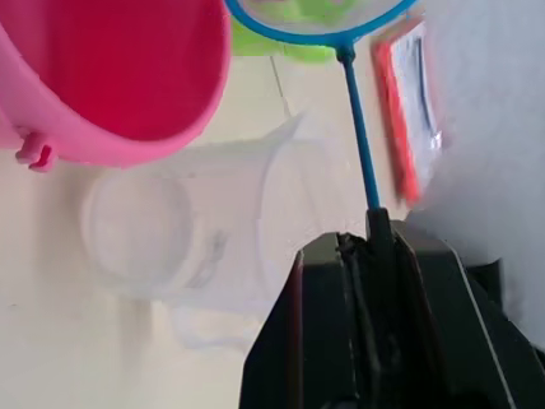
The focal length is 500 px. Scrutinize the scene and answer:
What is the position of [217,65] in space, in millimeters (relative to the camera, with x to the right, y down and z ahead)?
(-22, -54, 204)

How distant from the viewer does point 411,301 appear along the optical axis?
0.067 metres

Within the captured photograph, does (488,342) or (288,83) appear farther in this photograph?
(288,83)

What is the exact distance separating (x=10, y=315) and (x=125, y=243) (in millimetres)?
65

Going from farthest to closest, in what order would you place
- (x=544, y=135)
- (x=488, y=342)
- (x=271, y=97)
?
(x=544, y=135) > (x=271, y=97) > (x=488, y=342)

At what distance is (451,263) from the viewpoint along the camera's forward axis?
6.9 cm

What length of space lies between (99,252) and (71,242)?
0.016 metres

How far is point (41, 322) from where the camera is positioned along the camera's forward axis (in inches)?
9.39

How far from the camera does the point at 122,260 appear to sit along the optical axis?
27.4 centimetres

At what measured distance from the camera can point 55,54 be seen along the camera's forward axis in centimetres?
23.6

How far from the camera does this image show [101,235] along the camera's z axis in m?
0.265

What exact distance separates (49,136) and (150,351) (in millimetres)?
161

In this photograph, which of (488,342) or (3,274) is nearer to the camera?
(488,342)

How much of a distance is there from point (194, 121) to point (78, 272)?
111 millimetres

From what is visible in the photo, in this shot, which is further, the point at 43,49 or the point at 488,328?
the point at 43,49

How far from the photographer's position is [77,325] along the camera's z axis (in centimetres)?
25.3

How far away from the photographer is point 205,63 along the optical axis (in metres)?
0.208

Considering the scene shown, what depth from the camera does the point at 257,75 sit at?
40.2 centimetres

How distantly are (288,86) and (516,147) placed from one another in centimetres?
56.7

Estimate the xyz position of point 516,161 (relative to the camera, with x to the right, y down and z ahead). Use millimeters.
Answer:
(426, -77, 846)

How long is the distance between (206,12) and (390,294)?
0.559 feet

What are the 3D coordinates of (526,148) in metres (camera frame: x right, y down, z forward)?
(0.436, -0.098, 0.830)

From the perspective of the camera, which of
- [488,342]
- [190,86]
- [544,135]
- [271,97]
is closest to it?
[488,342]
